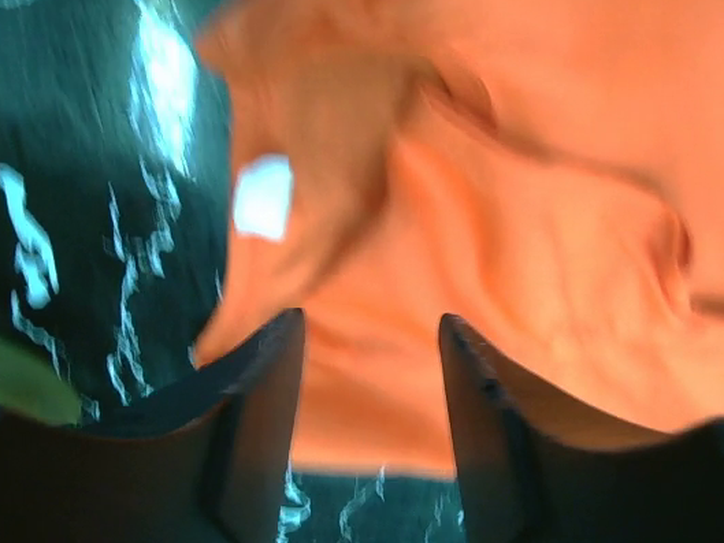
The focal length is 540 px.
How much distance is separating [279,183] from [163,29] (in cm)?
5.9

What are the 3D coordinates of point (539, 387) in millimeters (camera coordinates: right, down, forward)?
(31, 20, 93)

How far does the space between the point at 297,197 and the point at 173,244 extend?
5.0 cm

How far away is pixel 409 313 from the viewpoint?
0.696 ft

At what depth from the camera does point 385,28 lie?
0.520 ft

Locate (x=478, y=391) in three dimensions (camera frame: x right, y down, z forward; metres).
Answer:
(0.022, 0.022, 0.099)

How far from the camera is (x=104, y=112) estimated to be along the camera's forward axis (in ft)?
0.55

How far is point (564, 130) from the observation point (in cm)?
18.6

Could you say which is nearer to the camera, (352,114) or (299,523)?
(352,114)

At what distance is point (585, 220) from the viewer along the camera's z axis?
20.2 centimetres

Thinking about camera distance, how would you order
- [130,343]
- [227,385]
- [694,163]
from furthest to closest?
[130,343] > [694,163] > [227,385]

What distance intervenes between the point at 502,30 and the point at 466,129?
0.03 m

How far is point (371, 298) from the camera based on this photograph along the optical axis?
20.9cm

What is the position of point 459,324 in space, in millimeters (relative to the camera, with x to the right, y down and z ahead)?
(24, 13, 134)

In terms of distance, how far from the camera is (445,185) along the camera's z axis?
19.4 centimetres

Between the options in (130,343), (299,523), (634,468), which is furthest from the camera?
(299,523)

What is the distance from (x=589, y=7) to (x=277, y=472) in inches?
6.38

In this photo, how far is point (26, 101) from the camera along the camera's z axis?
6.48 inches

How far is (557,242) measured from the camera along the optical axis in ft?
0.67

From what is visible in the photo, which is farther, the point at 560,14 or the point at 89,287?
the point at 89,287

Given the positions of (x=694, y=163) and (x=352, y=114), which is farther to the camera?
(x=694, y=163)

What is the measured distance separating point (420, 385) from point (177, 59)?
156 mm

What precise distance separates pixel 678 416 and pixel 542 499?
260mm
